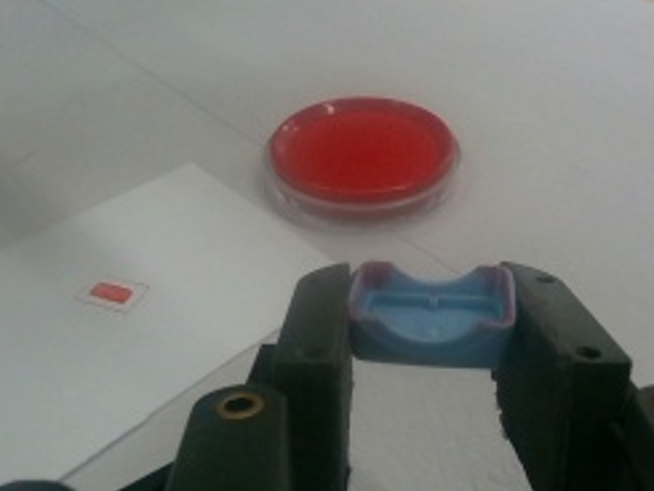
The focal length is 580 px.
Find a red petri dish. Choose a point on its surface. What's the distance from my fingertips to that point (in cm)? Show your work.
Where the fingertips would meet: at (418, 313), depth ≈ 11.2 cm
Red petri dish: at (364, 150), depth ≈ 23.8 cm
Ahead = object depth - fingertip depth = 23.8 - 11.2 = 12.6 cm
Right of the fingertips ≈ -1.2 cm
Down from the fingertips ≈ -5.9 cm
Straight-line distance = √(ahead² + right² + down²) = √(12.6² + (-1.2)² + (-5.9)²) = 14.0 cm
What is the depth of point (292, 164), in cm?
23.1
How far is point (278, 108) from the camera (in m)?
0.29
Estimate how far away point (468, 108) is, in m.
0.29
